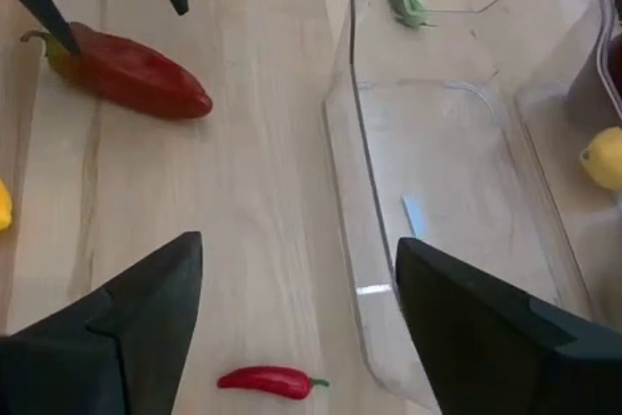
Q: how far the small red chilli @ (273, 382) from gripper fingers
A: 171mm
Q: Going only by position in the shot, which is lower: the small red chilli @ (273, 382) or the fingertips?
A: the small red chilli @ (273, 382)
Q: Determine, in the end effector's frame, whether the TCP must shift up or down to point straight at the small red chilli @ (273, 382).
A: down
